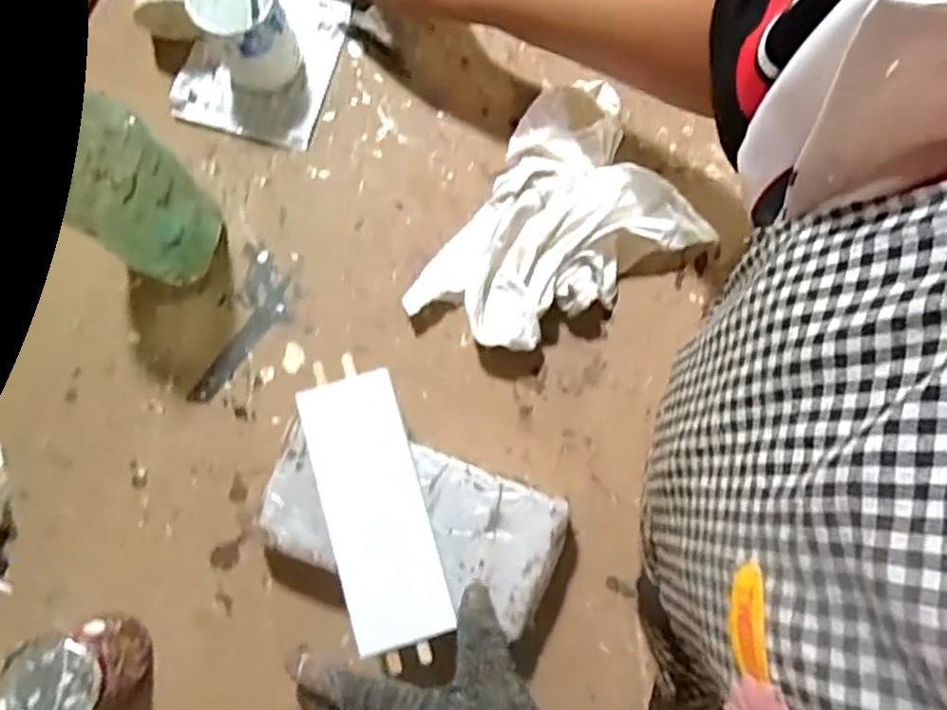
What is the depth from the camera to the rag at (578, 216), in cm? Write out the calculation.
Edge pixels: (411, 319), (630, 162)
Actual size across the view: about 21.4 cm
Apparent size = sqrt((630 - 411)^2 + (319 - 162)^2) = 269 px
Focal length: about 680 px
Distance = focal length * actual size / apparent size = 680 * 21.4 / 269 = 54.1 cm
